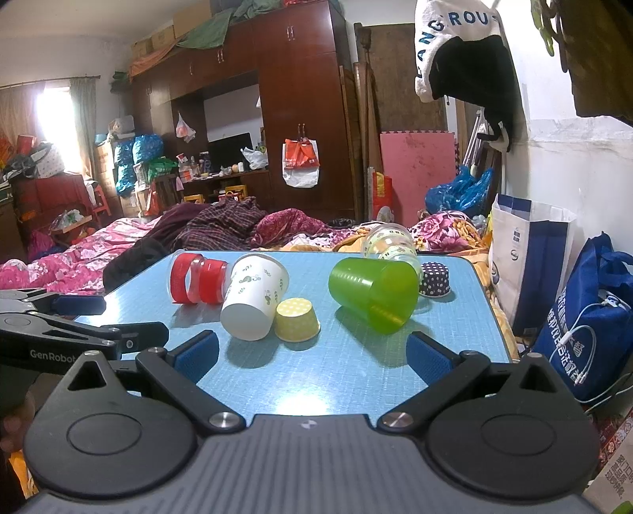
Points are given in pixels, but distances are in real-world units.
1. So how far is pixel (204, 363) from pixel (122, 191)?
3.67 meters
2. Figure out whether pixel (204, 363) or pixel (399, 169) is nearer the camera.
pixel (204, 363)
3. What's the depth to pixel (122, 191)?
2.89 meters
4. From this vantage point, how far off is pixel (118, 193)?
2.92 meters
5. What is the depth value of pixel (486, 233)?
1.07 meters
6. In the actual world, pixel (486, 233) is how far from pixel (493, 451)?
1.25 meters
